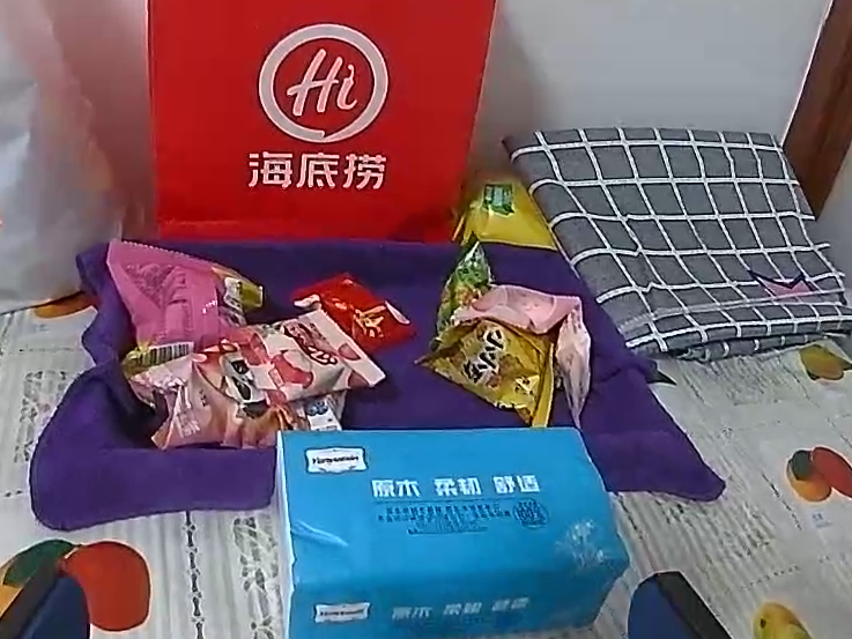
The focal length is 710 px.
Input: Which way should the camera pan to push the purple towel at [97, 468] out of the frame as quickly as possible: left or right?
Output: right
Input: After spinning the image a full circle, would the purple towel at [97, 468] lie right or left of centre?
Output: left
